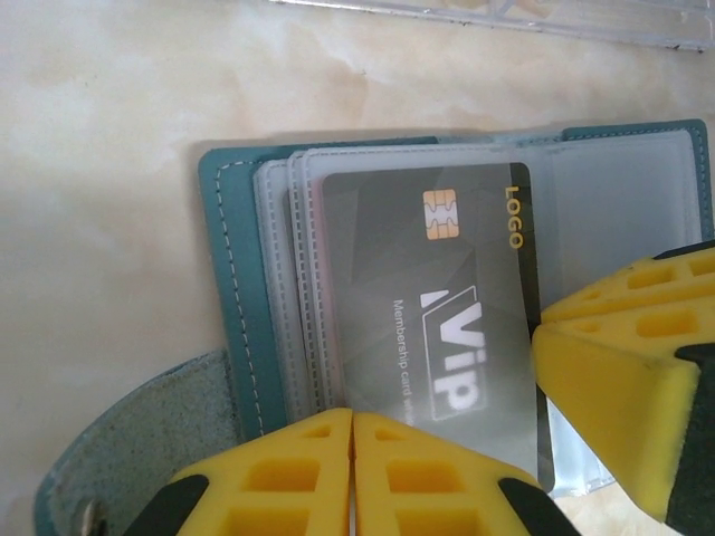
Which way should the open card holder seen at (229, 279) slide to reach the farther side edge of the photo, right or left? right
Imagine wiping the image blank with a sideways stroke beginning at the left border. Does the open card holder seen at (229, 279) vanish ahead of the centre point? yes
